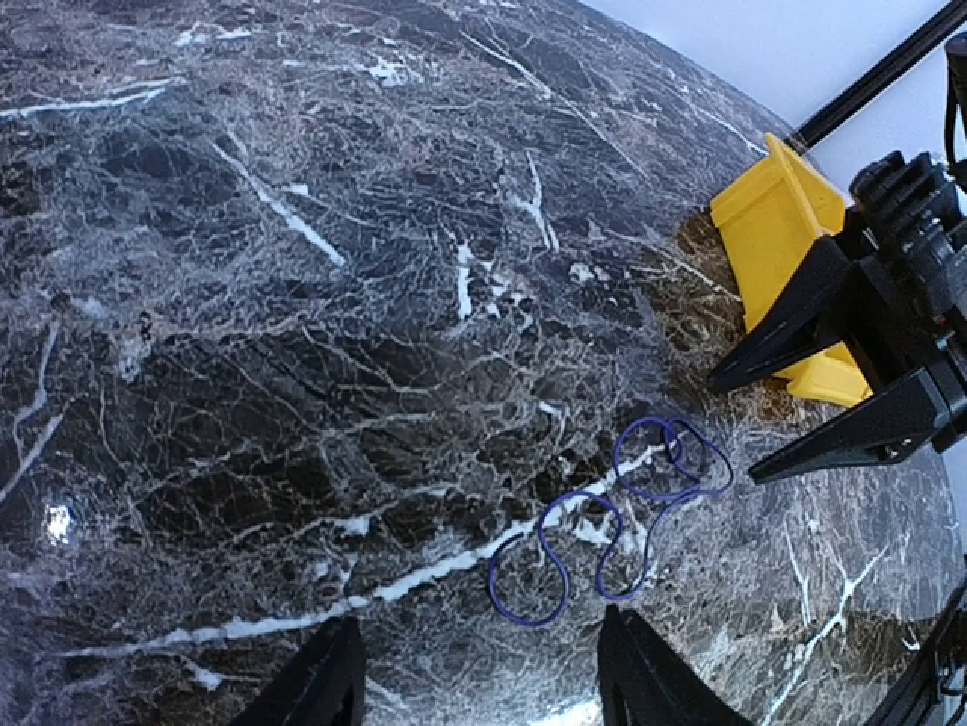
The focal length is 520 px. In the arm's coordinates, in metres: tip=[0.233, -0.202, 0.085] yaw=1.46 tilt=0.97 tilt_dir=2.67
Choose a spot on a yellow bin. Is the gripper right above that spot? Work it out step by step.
Yellow bin: at (780, 204)
Spot straight below the gripper: (377, 625)
Error right in the picture ≈ 0.233 m
Error up in the picture ≈ 0.232 m
Picture right, in the arm's axes = (cos(yaw), sin(yaw)) = (cos(1.46), sin(1.46)) = (0.111, 0.994)
Picture up, in the arm's axes = (-sin(yaw), cos(yaw)) = (-0.994, 0.111)
Move = error right × picture right + error up × picture up = 0.233 × (0.111, 0.994) + 0.232 × (-0.994, 0.111) = (-0.205, 0.257) m
Goal = tip + move = (0.233, -0.202) + (-0.205, 0.257) = (0.028, 0.055) m
Distance to move = √((-0.205)² + 0.257²) = 0.329 m
Lined up (within 0.02 m)? 0.329 ≥ 0.02, so no
